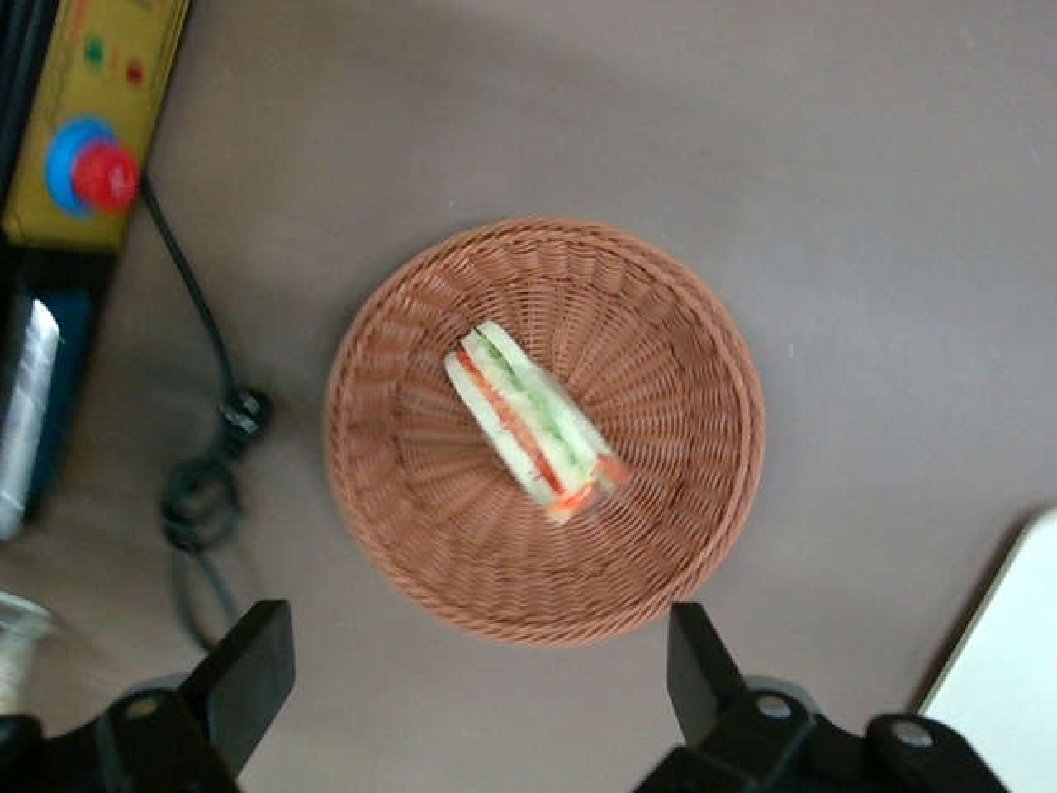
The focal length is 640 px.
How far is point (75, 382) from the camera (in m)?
0.470
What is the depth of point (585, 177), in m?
0.449
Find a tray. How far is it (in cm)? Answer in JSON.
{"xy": [1016, 663], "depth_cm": 49.3}
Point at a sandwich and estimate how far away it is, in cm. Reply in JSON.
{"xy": [532, 418], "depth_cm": 38.4}
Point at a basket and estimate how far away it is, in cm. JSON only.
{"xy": [661, 322], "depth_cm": 44.5}
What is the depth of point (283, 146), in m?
0.452
